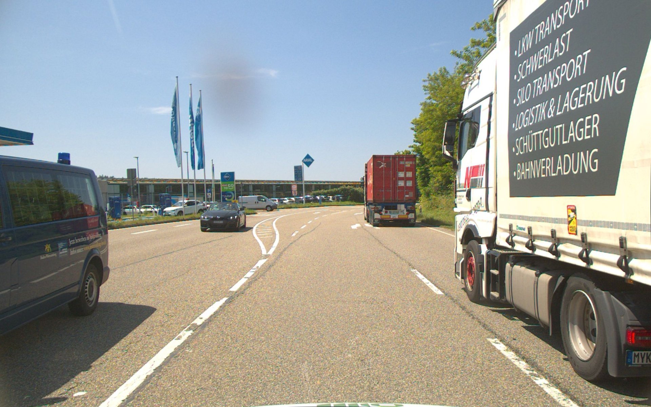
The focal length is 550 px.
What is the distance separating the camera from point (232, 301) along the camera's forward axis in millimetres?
8285

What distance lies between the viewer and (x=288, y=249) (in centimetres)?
1729

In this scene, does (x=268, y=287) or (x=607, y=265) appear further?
(x=268, y=287)

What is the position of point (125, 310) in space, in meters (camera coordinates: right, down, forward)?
(-2.82, 1.44, 7.52)

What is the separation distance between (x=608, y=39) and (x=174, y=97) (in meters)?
39.5

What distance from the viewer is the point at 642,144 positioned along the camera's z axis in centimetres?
377

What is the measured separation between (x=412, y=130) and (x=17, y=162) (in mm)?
54696

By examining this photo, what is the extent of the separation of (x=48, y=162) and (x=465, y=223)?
6.06 meters

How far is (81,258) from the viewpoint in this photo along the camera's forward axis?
6.83m

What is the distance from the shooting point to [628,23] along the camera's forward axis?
399 centimetres

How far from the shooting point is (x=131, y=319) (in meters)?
6.92

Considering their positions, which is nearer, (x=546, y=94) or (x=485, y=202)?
(x=546, y=94)

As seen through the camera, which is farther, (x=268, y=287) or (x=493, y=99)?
(x=268, y=287)

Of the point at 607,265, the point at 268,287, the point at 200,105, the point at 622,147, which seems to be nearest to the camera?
the point at 622,147

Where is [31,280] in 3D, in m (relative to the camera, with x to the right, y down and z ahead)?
(-2.98, 0.77, 5.45)

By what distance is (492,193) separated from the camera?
24.9 ft

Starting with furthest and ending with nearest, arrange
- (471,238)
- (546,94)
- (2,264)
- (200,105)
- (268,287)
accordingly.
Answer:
(200,105)
(268,287)
(471,238)
(546,94)
(2,264)

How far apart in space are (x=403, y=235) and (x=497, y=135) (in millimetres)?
17297

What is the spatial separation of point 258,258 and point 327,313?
23.0 feet

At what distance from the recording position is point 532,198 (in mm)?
5770

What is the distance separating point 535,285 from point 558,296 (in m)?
0.63

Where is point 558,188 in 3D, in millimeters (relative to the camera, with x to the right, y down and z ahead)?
(2141, -103, 5145)

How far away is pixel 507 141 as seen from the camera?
276 inches
